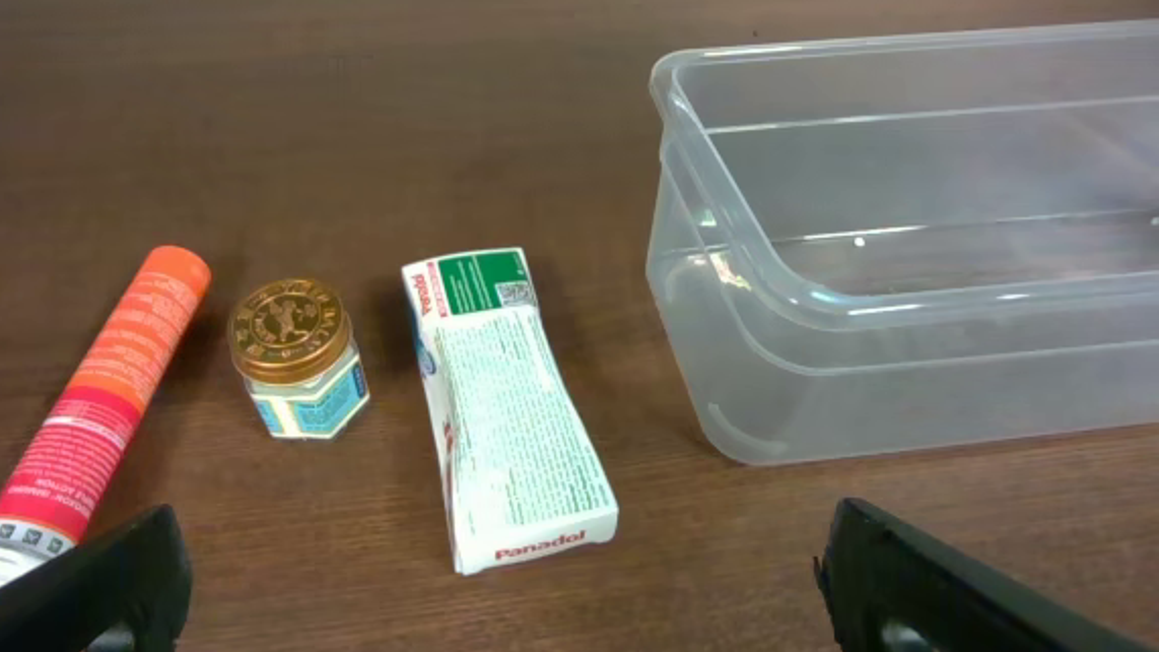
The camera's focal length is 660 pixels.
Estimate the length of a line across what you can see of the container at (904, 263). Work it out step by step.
Actual size ≈ 15.4 cm
Opposite edges: (896, 37), (921, 446)
Apparent size = √((921 - 896)² + (446 - 37)²) = 410 px
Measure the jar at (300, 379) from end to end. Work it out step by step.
Actual size ≈ 5.8 cm
Opposite edges: (277, 283), (315, 437)
Apparent size = √((315 - 277)² + (437 - 283)²) = 159 px
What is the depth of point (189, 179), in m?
0.357
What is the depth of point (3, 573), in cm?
18.9
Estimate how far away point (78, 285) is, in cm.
30.4
